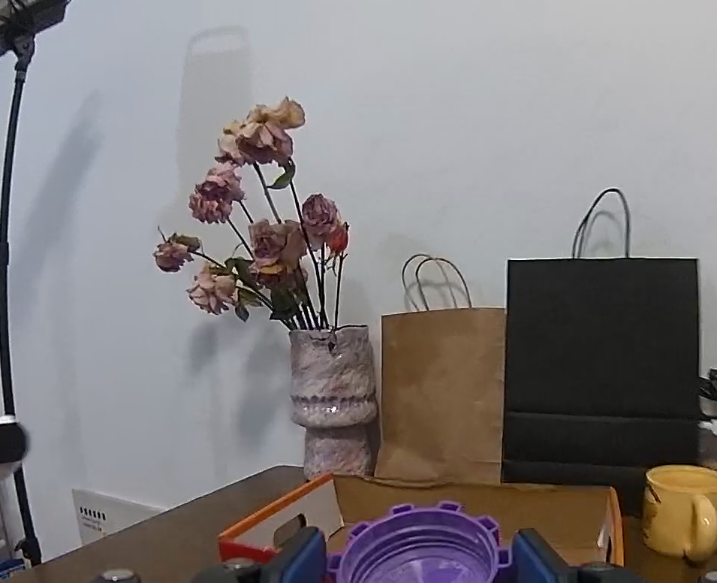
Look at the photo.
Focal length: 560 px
viewer distance to the brown paper bag seen at (441, 393): 0.781 m.
the light stand seen at (6, 228) depth estimate: 0.926 m.
distant one of the black paper bag seen at (603, 370), the yellow mug seen at (682, 521): The black paper bag.
estimated depth of the spot at pixel (555, 422): 0.661 m.
deeper object, the spot at pixel (150, 334) vs the spot at pixel (46, 148): The spot at pixel (46, 148).
